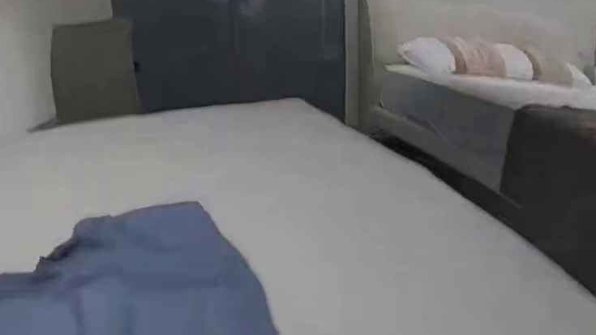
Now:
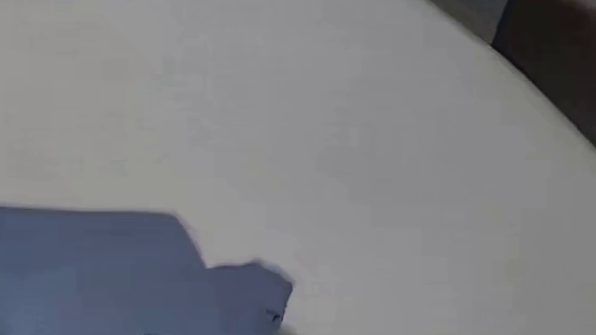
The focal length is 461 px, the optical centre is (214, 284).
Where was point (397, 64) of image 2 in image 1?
[441, 293]
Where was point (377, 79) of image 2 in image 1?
[427, 319]
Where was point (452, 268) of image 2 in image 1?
out of view
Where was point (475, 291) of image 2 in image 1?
out of view
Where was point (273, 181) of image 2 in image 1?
out of view
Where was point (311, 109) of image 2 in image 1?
out of view
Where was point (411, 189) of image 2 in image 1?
out of view
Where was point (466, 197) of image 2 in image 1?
out of view
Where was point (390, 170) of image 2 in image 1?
out of view
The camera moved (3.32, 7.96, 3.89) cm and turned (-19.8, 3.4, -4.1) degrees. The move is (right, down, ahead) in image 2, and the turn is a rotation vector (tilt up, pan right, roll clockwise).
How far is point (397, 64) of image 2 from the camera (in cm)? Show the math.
Match in image 1: (441, 293)
Lens distortion: too large to triangulate
Depth by eye ≈ 36.6 cm
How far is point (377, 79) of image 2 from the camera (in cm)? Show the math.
Match in image 1: (427, 319)
Lens distortion: too large to triangulate
Depth by eye ≈ 34.1 cm
